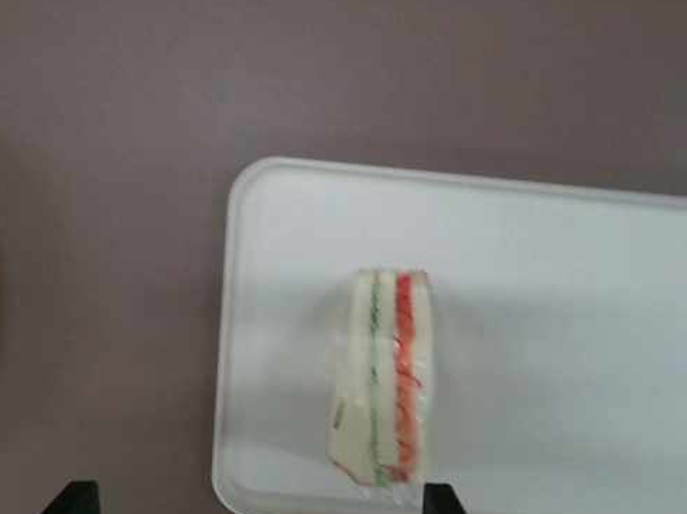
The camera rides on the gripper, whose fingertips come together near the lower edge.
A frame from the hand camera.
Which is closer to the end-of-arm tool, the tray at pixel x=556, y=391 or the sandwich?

sandwich

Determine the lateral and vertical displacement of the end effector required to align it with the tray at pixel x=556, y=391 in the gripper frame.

right 19.4 cm and down 4.2 cm

